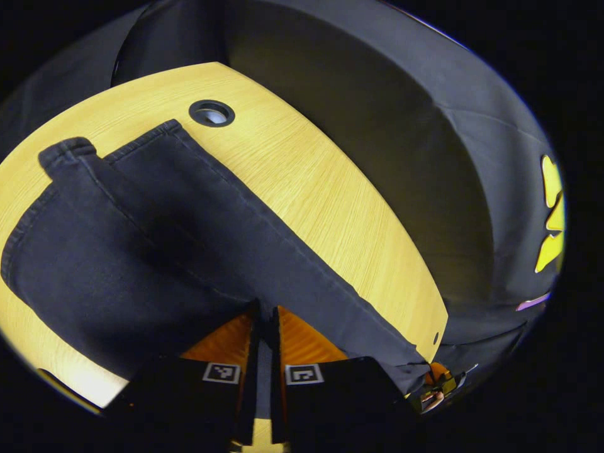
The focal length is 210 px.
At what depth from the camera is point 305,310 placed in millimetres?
191

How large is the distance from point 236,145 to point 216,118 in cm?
5.8

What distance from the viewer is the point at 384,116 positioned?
30.0 centimetres

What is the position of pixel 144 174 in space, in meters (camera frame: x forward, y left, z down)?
(0.131, 0.135, -0.054)

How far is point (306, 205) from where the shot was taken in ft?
0.817

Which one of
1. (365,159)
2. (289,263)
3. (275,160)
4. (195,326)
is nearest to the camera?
(195,326)

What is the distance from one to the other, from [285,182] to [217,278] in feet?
0.496

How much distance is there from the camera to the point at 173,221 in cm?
14.0

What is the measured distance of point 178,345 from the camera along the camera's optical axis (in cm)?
10.5

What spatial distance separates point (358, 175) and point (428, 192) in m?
0.166

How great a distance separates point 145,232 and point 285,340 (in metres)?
0.135

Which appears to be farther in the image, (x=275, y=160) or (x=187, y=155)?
(x=275, y=160)

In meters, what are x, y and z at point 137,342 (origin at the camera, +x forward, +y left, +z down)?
(0.086, 0.116, 0.098)

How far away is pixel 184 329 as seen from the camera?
0.114 meters

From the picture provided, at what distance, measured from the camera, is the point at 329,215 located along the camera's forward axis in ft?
0.891

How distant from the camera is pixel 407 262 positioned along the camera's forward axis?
1.316 ft

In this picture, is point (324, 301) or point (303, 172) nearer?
point (324, 301)

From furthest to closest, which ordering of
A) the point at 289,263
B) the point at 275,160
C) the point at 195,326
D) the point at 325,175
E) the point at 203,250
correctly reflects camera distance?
the point at 325,175, the point at 275,160, the point at 289,263, the point at 203,250, the point at 195,326

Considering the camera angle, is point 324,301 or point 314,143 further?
point 314,143

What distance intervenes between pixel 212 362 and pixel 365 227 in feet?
0.985

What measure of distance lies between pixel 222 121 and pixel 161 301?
9.53 inches

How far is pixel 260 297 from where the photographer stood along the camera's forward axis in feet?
0.547

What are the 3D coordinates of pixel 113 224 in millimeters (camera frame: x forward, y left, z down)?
(105, 144, -3)
